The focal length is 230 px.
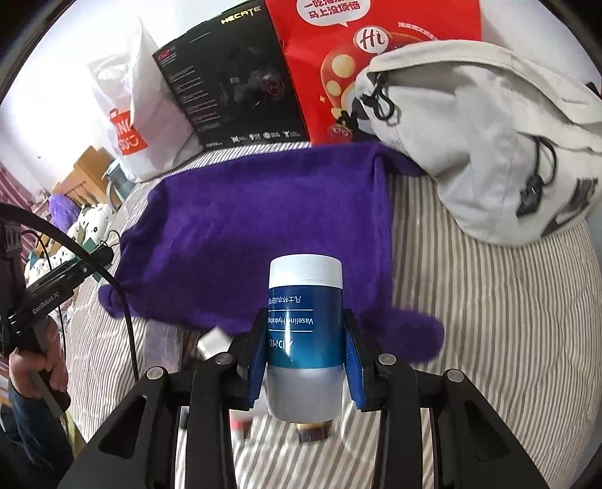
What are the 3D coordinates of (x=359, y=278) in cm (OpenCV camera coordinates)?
(4.6, 2.0, 19.4)

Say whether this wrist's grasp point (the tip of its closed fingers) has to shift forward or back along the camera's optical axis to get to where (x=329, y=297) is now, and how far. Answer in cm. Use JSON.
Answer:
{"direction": "back", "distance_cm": 2.9}

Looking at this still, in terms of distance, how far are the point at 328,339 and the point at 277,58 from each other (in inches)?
12.03

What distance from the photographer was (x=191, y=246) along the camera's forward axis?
0.866 ft

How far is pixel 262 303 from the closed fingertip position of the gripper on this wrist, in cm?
8.7

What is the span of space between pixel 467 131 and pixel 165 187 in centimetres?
39.4

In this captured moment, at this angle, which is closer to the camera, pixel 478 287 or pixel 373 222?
pixel 478 287

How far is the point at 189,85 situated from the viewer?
0.833 ft

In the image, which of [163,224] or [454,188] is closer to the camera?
[454,188]

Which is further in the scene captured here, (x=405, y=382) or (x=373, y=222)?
(x=373, y=222)

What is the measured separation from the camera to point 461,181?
161 mm

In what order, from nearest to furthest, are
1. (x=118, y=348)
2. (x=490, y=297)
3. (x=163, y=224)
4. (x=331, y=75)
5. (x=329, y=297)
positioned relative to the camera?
1. (x=329, y=297)
2. (x=490, y=297)
3. (x=331, y=75)
4. (x=118, y=348)
5. (x=163, y=224)

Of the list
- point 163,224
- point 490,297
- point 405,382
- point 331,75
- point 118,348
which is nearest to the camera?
point 405,382

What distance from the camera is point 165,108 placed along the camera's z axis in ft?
0.92

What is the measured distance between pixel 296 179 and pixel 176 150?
0.27 meters

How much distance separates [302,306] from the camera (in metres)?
0.10

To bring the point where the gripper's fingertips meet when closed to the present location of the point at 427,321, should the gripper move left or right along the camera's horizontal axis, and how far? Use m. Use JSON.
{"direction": "right", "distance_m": 0.085}

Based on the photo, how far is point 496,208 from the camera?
135mm

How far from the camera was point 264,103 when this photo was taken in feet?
0.90

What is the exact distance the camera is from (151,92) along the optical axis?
0.24m

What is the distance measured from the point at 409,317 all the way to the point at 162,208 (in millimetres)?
353

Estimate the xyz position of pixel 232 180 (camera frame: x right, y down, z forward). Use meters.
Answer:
(-0.100, -0.103, 0.292)

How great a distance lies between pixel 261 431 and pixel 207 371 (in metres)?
0.14

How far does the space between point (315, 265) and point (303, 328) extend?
0.093ft

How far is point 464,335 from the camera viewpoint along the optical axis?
0.15 meters

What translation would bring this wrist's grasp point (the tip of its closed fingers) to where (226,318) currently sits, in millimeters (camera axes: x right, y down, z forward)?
(-64, 13, 42)

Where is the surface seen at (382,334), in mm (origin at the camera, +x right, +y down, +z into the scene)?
(49, 49, 134)
